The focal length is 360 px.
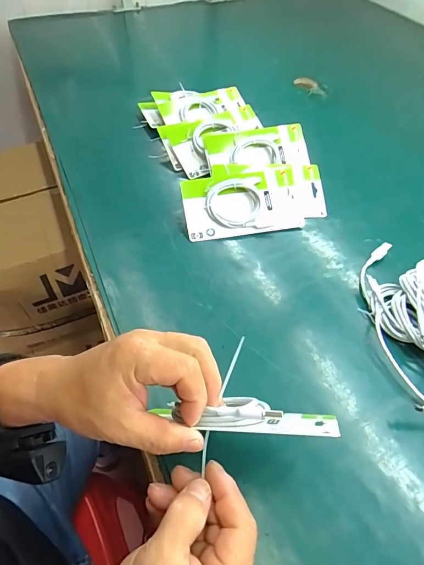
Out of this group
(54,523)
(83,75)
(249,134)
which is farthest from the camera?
(83,75)

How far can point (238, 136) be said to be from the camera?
0.62 m

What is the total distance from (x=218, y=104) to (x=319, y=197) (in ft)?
0.98

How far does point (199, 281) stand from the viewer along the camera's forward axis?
0.49 m

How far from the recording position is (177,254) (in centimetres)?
52.5

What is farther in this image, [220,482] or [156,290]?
[156,290]

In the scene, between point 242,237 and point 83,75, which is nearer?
point 242,237

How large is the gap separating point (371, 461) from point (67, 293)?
651 mm

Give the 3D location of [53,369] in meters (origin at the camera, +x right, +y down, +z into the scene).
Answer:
(-0.119, 0.066, 0.273)

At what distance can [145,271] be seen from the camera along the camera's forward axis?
508 mm

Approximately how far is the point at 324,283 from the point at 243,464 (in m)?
0.26

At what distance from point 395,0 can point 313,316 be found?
1.51 metres

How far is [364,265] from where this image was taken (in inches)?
20.26

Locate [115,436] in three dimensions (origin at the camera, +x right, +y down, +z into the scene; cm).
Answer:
(-6.8, 10.8, 25.4)

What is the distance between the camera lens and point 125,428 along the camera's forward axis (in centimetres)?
25.4

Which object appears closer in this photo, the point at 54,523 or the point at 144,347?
the point at 144,347

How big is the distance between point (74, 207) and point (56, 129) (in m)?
0.57

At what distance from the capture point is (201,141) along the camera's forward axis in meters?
0.65

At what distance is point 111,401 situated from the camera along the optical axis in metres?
0.25

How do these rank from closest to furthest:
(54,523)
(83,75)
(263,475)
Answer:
(263,475) → (54,523) → (83,75)

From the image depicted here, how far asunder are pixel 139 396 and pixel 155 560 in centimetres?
9.6

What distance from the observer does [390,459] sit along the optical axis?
356 millimetres

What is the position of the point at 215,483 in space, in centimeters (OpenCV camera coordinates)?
(0.2, 14.2, 25.7)
